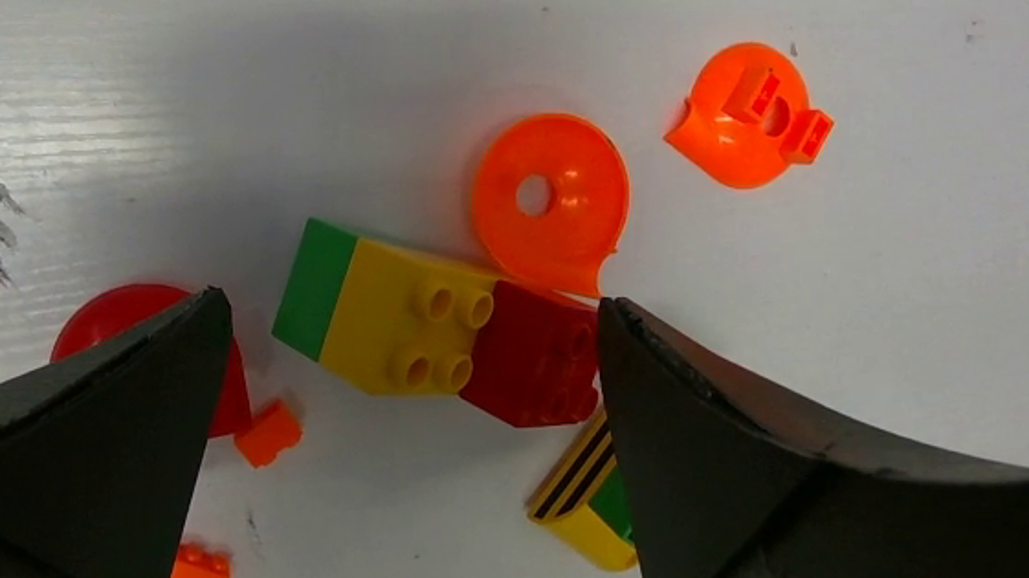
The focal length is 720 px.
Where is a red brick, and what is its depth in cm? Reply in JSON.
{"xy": [534, 356], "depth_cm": 17.3}
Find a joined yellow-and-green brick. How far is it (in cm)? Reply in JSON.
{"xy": [386, 318], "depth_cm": 15.9}
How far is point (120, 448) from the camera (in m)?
0.100
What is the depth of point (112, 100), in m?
0.177
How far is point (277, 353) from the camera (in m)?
0.198
